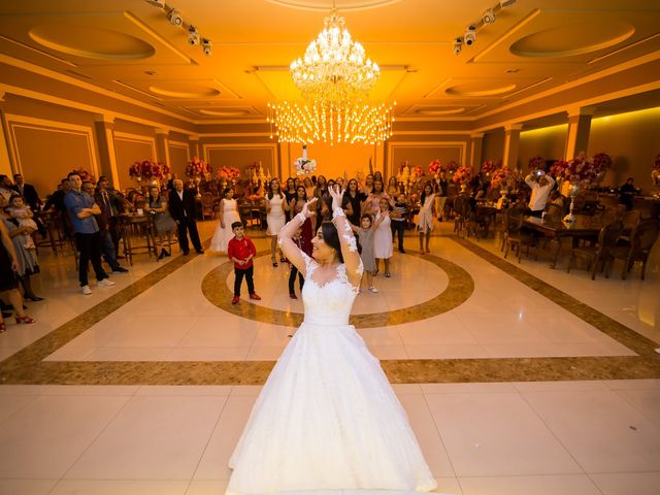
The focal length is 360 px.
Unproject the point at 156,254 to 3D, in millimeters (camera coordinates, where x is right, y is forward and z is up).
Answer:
(-3515, 7289, -136)

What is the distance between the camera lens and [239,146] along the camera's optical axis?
54.7 ft

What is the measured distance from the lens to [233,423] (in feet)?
8.87

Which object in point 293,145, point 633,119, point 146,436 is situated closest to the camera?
point 146,436

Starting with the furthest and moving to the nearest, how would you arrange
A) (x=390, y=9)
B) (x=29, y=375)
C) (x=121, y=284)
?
(x=121, y=284)
(x=390, y=9)
(x=29, y=375)

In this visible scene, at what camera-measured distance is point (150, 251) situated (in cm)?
745

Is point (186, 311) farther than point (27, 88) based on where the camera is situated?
No

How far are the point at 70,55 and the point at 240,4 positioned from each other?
4.09 metres

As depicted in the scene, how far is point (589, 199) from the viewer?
409 inches

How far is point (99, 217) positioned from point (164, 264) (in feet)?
4.64

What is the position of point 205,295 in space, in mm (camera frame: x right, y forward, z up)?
(-1870, 5422, -722)

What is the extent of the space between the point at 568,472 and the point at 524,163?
1952 centimetres

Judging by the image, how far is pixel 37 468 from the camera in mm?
2320

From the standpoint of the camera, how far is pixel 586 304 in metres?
4.89

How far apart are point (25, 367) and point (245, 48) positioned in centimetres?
561

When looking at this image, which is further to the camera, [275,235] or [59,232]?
[59,232]

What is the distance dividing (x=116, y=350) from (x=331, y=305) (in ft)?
9.93

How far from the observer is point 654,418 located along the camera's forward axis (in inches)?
107

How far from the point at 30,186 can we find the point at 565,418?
968cm

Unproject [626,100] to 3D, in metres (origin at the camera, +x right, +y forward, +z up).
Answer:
(6.78, 8.24, 3.36)

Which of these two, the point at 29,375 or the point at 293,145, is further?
the point at 293,145

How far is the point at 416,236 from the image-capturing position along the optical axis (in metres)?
9.45

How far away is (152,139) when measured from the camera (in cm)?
1271
